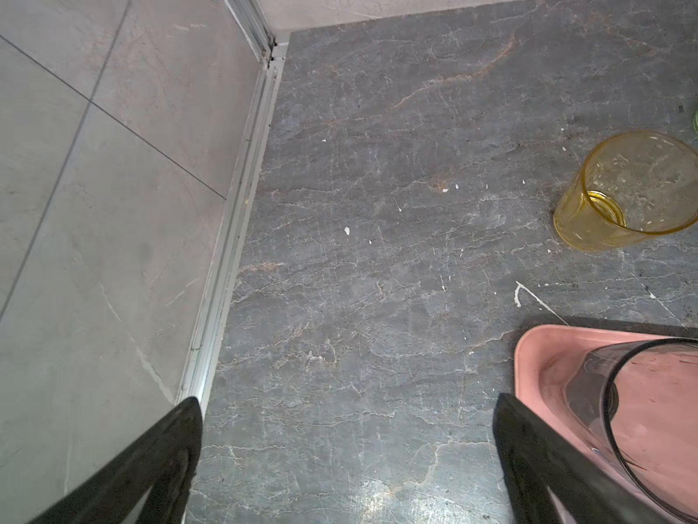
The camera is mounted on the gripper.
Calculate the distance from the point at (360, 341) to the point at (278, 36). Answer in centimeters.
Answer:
The estimated distance from the point at (278, 36) to the point at (360, 341) is 51.7 cm.
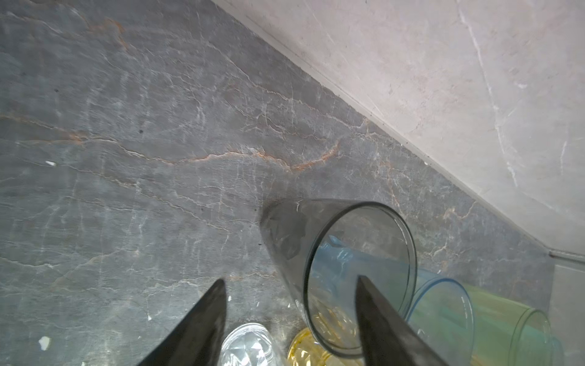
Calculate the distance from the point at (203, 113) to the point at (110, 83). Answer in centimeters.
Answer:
The estimated distance from the point at (110, 83) to the point at (203, 113) is 7.9 cm.
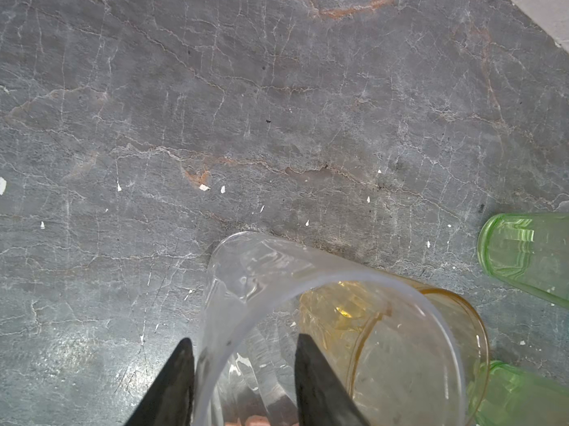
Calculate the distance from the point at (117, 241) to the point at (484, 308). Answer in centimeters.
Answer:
The estimated distance from the point at (484, 308) to the point at (117, 241) is 33.6 cm.
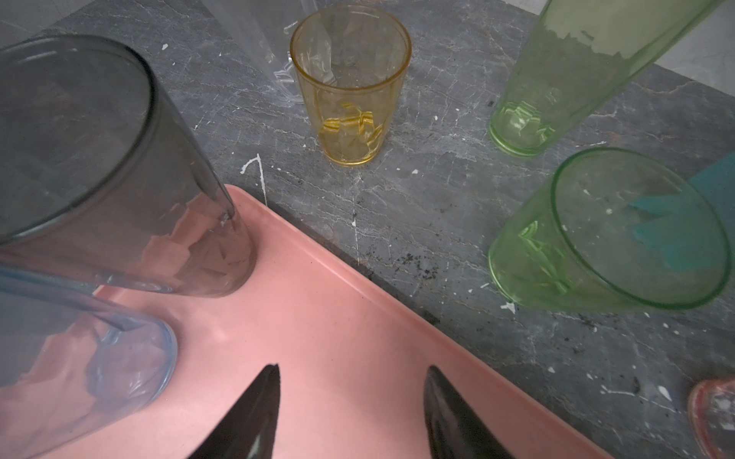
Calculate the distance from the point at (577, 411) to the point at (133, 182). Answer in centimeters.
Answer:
The estimated distance from the point at (133, 182) to the point at (577, 411) is 27.8 cm.
